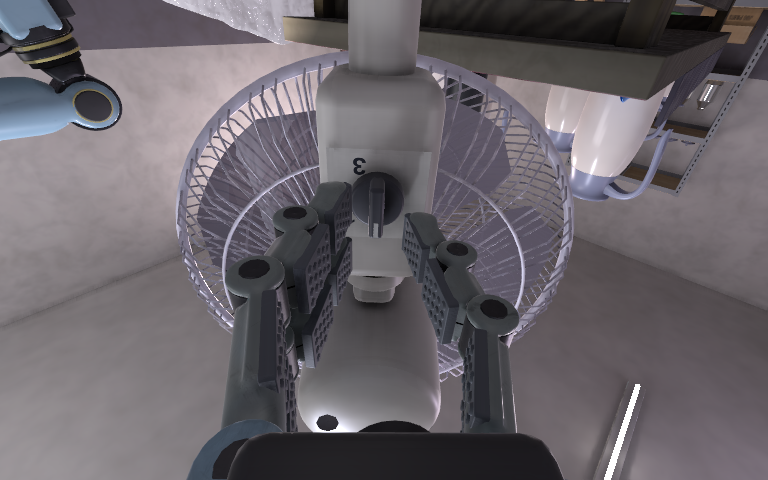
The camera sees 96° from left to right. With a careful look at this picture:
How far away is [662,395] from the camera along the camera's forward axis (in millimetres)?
2330

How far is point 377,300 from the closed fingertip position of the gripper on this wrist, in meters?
0.107

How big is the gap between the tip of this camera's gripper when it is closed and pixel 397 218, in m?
0.042

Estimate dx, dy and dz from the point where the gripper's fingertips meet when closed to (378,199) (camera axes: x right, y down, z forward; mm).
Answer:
(0, -18, 11)

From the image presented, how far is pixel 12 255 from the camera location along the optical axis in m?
2.437

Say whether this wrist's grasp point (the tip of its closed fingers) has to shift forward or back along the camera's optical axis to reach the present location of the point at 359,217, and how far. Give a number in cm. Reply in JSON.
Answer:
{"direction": "forward", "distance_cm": 2.9}

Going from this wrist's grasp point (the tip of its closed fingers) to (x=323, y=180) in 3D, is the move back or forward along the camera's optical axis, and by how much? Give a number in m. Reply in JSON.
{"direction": "forward", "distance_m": 0.033}

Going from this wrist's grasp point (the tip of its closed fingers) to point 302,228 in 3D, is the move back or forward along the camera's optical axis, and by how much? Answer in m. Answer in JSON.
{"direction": "back", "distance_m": 0.035}

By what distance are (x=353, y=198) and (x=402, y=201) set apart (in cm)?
2.4

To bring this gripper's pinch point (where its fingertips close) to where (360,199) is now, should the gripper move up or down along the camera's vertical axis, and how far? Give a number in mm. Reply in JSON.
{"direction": "up", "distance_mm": 20}

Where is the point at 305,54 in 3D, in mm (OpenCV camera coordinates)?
(-784, -1853, 3460)

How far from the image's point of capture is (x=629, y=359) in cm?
256.3

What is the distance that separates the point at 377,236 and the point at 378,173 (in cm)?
3.1

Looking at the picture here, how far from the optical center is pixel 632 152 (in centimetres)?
75.8

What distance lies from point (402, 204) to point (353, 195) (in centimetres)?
2.4

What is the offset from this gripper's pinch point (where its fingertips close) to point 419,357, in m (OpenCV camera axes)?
(0.026, 0.079, 0.086)

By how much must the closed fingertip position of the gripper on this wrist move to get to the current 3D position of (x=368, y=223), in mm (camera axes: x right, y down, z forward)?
(-5, -8, 31)

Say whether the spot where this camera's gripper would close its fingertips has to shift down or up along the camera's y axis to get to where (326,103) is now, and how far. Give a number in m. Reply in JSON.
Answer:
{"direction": "up", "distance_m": 0.061}

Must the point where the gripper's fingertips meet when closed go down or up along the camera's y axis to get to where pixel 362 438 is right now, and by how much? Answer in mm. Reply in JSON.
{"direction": "down", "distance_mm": 20}

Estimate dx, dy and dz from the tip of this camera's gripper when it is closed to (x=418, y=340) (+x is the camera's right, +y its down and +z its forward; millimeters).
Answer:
(27, 71, 97)
